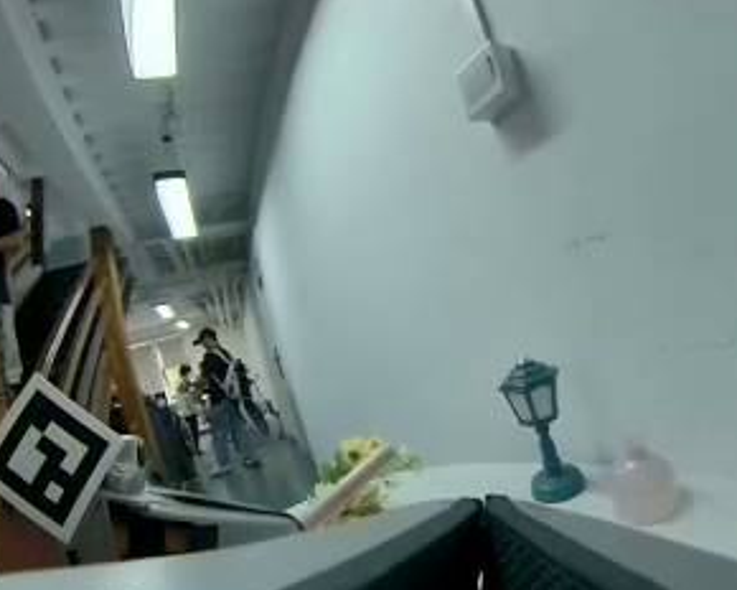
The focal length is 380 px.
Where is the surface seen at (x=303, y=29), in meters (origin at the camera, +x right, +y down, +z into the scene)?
(-0.311, -1.043, 1.417)

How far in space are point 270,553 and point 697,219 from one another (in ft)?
1.395

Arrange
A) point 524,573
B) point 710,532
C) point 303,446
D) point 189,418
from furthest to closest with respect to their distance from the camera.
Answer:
point 189,418
point 303,446
point 710,532
point 524,573

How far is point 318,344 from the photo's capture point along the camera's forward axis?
6.443 feet

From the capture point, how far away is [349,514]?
1.510 ft

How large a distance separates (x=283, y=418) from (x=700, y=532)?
4.186 m

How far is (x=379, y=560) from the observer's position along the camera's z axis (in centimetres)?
7.7

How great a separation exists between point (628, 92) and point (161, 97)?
8.235ft

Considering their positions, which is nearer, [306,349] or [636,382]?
[636,382]

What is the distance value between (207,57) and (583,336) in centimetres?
228.1

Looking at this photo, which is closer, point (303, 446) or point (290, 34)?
point (290, 34)

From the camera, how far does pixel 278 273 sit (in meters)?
2.716

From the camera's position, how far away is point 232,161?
121.39 inches

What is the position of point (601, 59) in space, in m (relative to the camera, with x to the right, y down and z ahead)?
(0.252, -0.284, 0.351)

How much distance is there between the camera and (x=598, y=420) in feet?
1.476

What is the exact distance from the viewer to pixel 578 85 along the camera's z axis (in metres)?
0.390

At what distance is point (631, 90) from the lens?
325mm

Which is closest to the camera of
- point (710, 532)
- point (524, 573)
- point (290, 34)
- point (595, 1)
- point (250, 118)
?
point (524, 573)

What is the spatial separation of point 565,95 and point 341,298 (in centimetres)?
112.0

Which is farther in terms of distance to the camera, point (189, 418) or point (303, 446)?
point (189, 418)

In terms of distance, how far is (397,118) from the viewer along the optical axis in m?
0.821

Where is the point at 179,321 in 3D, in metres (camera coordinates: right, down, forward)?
(-2.148, 0.285, 4.407)

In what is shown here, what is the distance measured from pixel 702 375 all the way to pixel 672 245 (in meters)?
0.150
